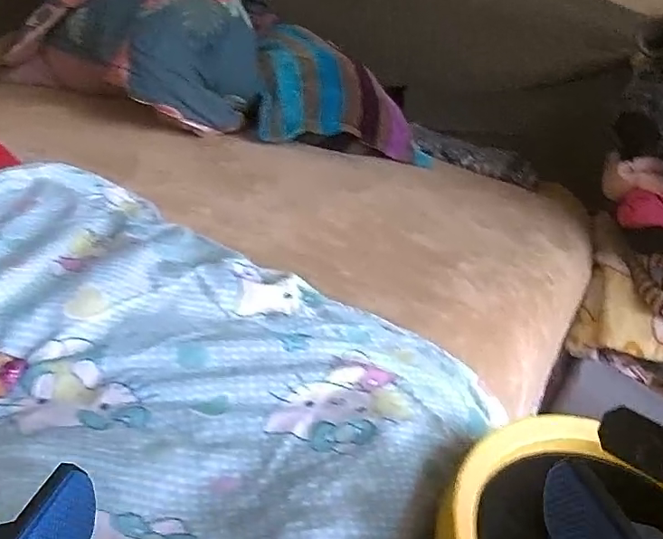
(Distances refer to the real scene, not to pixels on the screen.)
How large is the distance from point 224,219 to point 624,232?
868mm

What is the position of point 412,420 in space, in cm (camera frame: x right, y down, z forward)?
(5.8, 10.7, 38.4)

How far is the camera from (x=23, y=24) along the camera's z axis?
4.215ft

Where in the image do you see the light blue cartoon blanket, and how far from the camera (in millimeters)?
(177,397), 365 millimeters

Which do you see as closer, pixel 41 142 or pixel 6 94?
pixel 41 142

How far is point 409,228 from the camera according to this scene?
0.85m

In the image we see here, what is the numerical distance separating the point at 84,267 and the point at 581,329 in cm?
91.0

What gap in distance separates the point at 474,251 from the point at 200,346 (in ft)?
1.75

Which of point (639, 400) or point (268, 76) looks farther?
point (268, 76)

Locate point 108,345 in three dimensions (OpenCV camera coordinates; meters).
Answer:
(-0.165, 0.054, 0.389)

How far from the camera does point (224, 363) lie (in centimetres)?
39.7

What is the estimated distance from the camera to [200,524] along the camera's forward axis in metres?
0.28

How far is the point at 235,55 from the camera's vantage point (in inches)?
44.67

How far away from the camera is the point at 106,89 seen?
133.5cm

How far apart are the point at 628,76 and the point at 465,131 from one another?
20.85 inches

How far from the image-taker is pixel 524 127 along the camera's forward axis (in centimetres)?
153.9

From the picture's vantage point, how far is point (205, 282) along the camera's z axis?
0.47 m

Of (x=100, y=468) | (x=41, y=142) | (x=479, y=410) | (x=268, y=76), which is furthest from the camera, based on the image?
(x=268, y=76)
